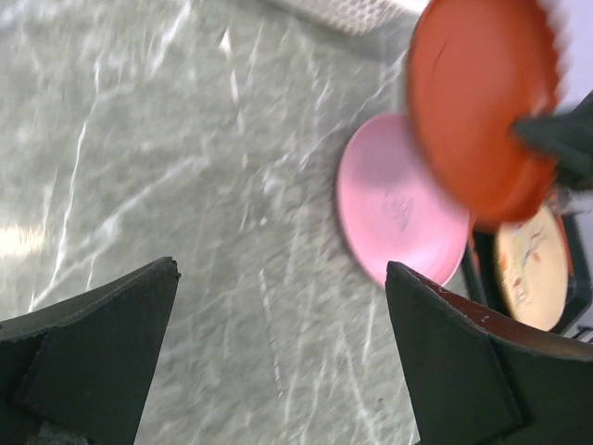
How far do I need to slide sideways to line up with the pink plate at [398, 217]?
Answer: Right 12.0 centimetres
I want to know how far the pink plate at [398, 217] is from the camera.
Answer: Approximately 40.7 centimetres
